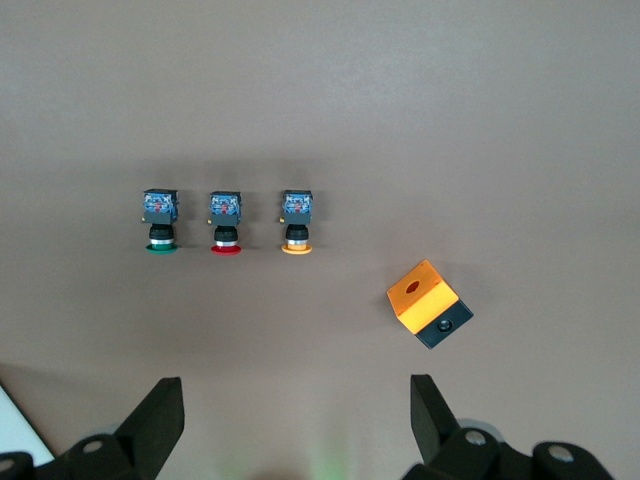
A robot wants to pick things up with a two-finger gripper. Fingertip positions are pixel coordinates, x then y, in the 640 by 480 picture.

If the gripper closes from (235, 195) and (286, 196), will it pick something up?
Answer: No

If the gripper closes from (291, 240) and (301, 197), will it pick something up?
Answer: No

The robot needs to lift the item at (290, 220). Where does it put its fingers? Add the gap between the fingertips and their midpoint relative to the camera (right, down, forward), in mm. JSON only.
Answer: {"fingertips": [[273, 219], [318, 218]], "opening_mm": 58, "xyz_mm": [-33, -29, 496]}

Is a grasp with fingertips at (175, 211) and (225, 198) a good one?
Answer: No

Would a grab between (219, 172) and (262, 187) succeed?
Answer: No

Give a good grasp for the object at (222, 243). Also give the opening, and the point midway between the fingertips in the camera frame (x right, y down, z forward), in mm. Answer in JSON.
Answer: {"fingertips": [[203, 219], [250, 221]], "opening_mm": 59, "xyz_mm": [-122, -27, 495]}

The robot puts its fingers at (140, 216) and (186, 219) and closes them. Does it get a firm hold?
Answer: Yes

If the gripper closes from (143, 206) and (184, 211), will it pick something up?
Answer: Yes

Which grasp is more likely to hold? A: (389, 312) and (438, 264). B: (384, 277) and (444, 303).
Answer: A

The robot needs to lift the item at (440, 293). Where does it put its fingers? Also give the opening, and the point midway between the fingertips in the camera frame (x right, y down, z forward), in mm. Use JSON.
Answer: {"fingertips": [[402, 326], [457, 283]], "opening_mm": 90, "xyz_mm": [138, 82, 498]}

